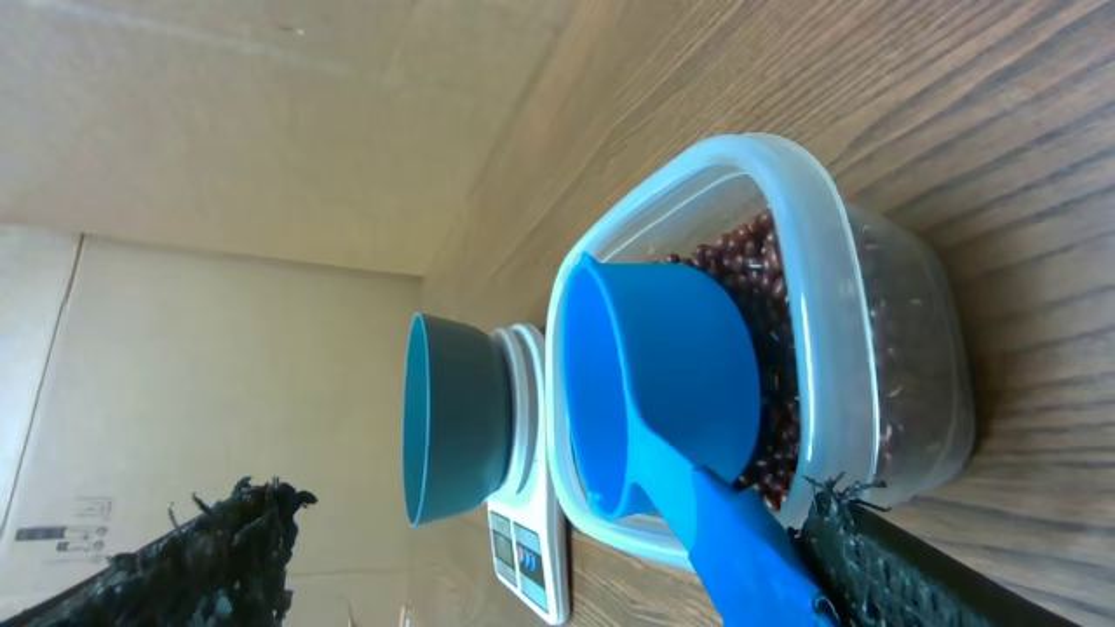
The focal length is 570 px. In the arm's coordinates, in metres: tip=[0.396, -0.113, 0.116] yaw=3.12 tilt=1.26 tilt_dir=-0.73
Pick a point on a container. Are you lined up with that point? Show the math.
Container: at (873, 418)
Going straight down, the gripper lands at: (1017, 497)
Offset right in the picture: about 0.014 m (as if seen from straight overhead; perspective puts the point's pixel left of the landing spot)
Offset up in the picture: about 0.017 m
Picture right, in the arm's axes = (cos(yaw), sin(yaw)) = (cos(3.12), sin(3.12)) = (-1.000, 0.022)
Picture up, in the arm's axes = (-sin(yaw), cos(yaw)) = (-0.022, -1.000)
Move = offset right * picture right + offset up * picture up = 0.014 * (-1.000, 0.022) + 0.017 * (-0.022, -1.000) = (-0.014, -0.017) m
Goal = tip + move = (0.396, -0.113) + (-0.014, -0.017) = (0.382, -0.130) m
Length of the move = sqrt((-0.014)^2 + (-0.017)^2) = 0.022 m
Lined up (within 0.02 m)? 0.022 >= 0.02, so no
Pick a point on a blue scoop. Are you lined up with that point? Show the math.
Blue scoop: at (659, 373)
Going straight down, the gripper lands at: (1017, 497)
Offset right in the picture: about -0.045 m
Offset up in the picture: about 0.033 m
Picture right, in the arm's axes = (cos(yaw), sin(yaw)) = (cos(3.12), sin(3.12)) = (-1.000, 0.022)
Picture up, in the arm's axes = (-sin(yaw), cos(yaw)) = (-0.022, -1.000)
Move = offset right * picture right + offset up * picture up = -0.045 * (-1.000, 0.022) + 0.033 * (-0.022, -1.000) = (0.044, -0.034) m
Goal = tip + move = (0.396, -0.113) + (0.044, -0.034) = (0.440, -0.147) m
Length of the move = sqrt(0.044^2 + (-0.034)^2) = 0.056 m
Lined up (within 0.02 m)? 0.056 >= 0.02, so no
